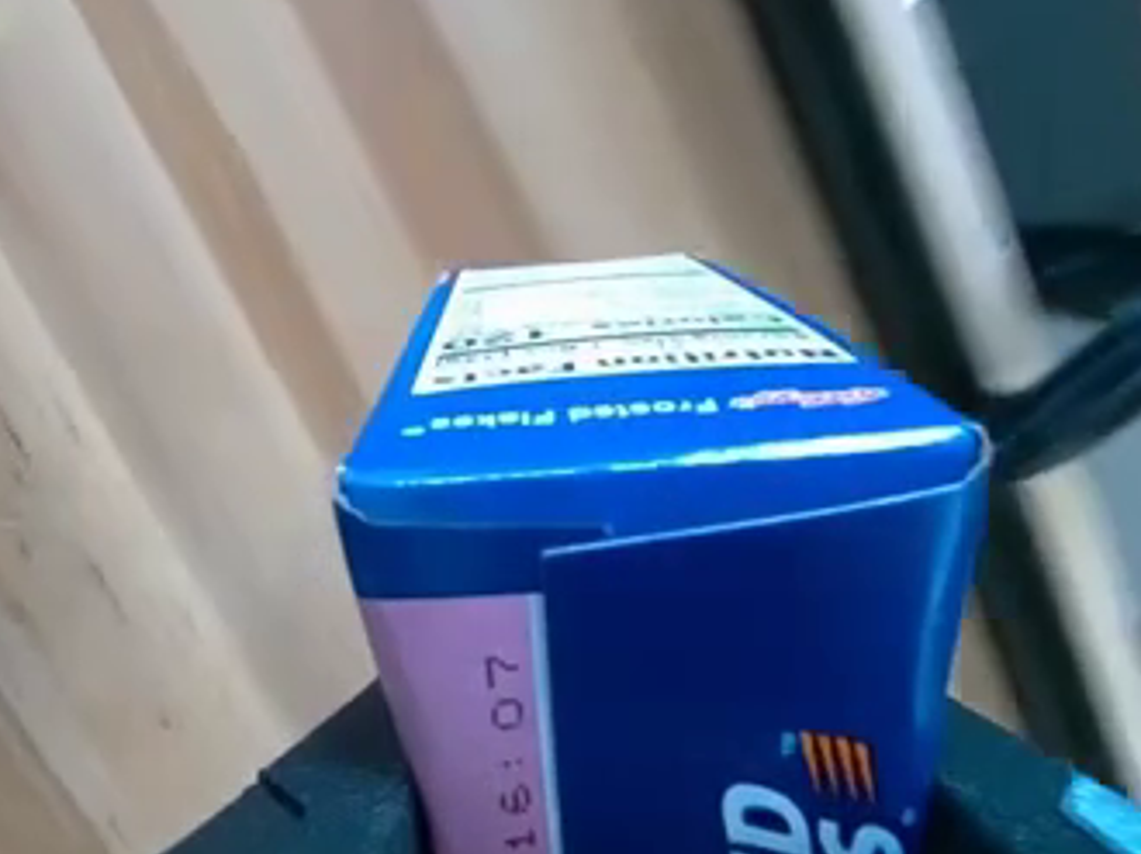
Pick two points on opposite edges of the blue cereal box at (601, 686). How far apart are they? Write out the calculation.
Actual size ≈ 3.6 cm
Opposite edges: (378, 686), (945, 686)
Size in the image = 945 − 378 = 567 px
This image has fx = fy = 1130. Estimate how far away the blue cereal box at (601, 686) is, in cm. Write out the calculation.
Depth = focal length × actual size ÷ size in the image = 1130 × 3.6 ÷ 567 = 7.2 cm
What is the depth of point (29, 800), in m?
0.299
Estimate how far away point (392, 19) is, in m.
0.267
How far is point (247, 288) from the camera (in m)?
0.277
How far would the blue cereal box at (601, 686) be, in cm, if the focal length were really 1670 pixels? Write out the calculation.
Depth = focal length × actual size ÷ size in the image = 1670 × 3.6 ÷ 567 = 10.6 cm
